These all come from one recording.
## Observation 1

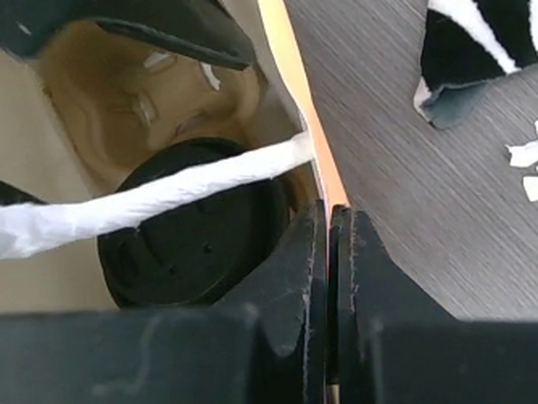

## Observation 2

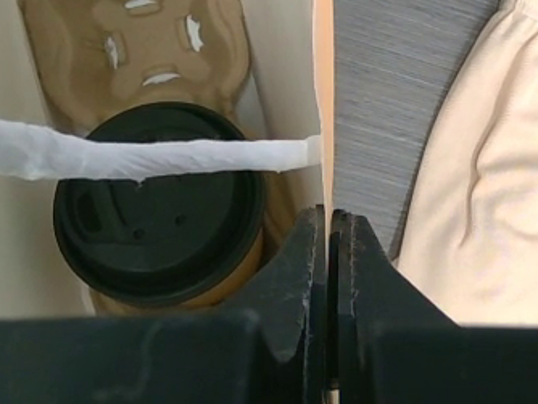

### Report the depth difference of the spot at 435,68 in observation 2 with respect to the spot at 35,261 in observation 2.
Around 102 millimeters.

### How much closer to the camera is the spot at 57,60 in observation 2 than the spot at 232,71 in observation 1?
66 millimeters.

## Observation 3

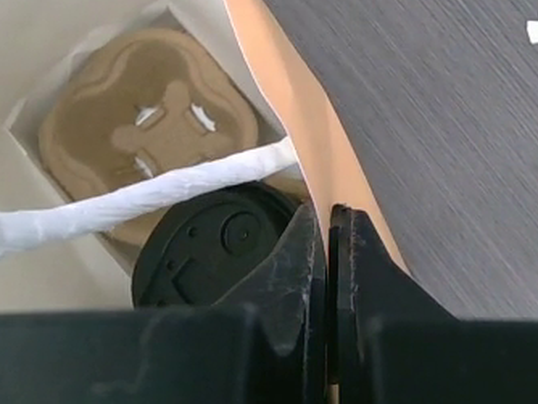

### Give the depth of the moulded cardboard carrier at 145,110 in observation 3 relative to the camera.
Around 329 millimeters.

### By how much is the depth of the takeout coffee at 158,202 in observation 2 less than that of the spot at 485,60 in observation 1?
88 millimeters.

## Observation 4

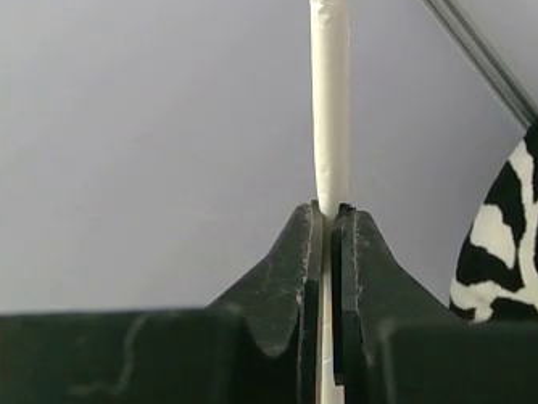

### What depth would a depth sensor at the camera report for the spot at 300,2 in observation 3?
Around 399 millimeters.

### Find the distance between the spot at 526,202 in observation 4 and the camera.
Around 683 millimeters.

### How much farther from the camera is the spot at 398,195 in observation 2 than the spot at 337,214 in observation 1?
259 millimeters.

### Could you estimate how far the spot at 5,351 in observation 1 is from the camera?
Around 37 millimeters.

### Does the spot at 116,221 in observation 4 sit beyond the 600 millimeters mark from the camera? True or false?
True.

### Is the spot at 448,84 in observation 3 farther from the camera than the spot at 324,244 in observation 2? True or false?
True.

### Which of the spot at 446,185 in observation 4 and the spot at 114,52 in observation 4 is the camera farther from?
The spot at 446,185 in observation 4.

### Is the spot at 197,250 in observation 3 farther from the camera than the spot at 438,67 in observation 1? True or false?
False.

